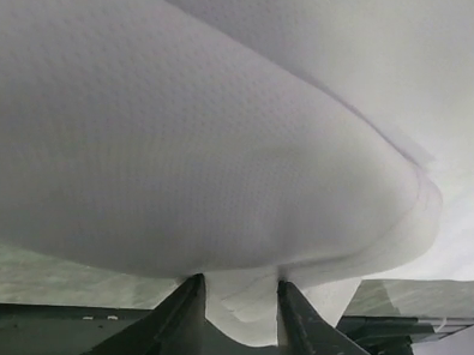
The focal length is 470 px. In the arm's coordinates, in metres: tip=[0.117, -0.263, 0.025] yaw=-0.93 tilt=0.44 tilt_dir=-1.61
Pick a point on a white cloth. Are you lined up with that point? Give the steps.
White cloth: pixel (162, 108)
Going straight down, the gripper lands at: (235, 275)
Offset right in the image ≈ -0.007 m
Offset up in the image ≈ 0.076 m
Image right, in the arm's axes = (cos(yaw), sin(yaw)) = (cos(-0.93), sin(-0.93)) = (0.598, -0.802)
Image up, in the arm's axes = (-sin(yaw), cos(yaw)) = (0.802, 0.598)
Move = offset right × image right + offset up × image up = -0.007 × (0.598, -0.802) + 0.076 × (0.802, 0.598) = (0.057, 0.051) m
Goal = tip + move = (0.117, -0.263) + (0.057, 0.051) = (0.174, -0.212) m
Length of the move = √(0.057² + 0.051²) = 0.076 m
Lined up (within 0.02 m)? 0.076 ≥ 0.02, so no
